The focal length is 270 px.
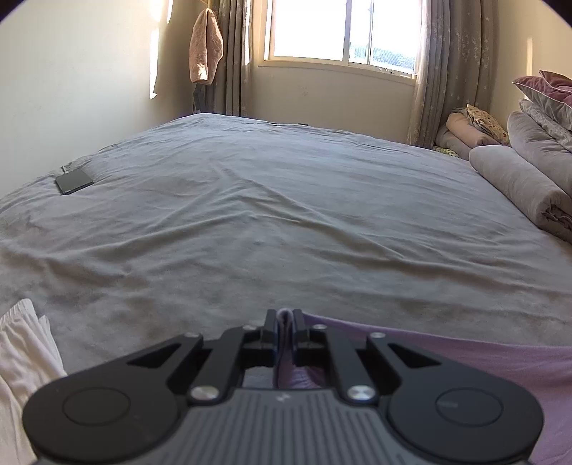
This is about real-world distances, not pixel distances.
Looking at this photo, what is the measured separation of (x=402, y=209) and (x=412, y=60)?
2300 millimetres

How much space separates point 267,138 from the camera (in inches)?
34.12

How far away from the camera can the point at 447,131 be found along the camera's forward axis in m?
1.668

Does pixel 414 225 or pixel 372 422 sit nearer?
pixel 372 422

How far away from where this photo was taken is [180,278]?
23.7 cm

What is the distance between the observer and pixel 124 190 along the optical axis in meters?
0.417

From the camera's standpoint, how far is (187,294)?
221 mm

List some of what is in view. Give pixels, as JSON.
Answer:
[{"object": "pale lilac cloth garment", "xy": [511, 365]}]

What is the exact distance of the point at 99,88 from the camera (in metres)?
1.132

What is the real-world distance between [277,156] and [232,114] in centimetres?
179.7

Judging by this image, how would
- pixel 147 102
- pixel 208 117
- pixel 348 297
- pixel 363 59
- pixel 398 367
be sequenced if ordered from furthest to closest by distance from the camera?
pixel 363 59, pixel 147 102, pixel 208 117, pixel 348 297, pixel 398 367

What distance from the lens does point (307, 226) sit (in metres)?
0.338

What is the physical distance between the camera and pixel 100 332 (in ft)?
0.572

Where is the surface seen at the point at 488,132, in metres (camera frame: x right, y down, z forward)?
(1.351, -0.786, 1.233)

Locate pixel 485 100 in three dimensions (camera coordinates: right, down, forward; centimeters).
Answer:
(180.2, -134.3, 155.8)

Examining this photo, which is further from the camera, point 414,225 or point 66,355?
point 414,225

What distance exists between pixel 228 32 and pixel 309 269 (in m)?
2.374

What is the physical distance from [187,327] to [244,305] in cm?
5.2
